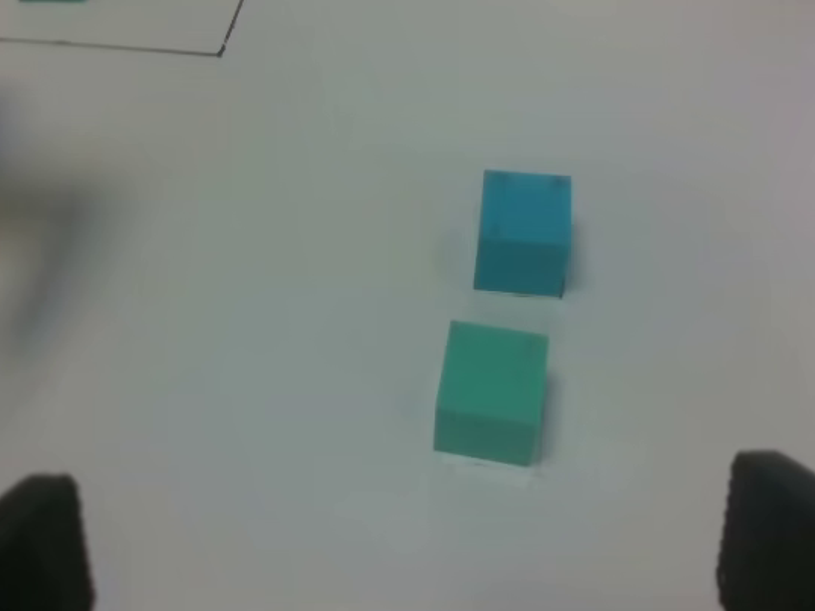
If your eyes travel up the frame, which of the blue block @ (524, 216) or the teal-green cube @ (494, 367) is the final one they meet? Return JSON.
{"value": "the blue block"}
If the image is covered over from the bottom upward, is the teal-green cube @ (494, 367) hidden before the blue block @ (524, 216)? Return JSON.
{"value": "yes"}
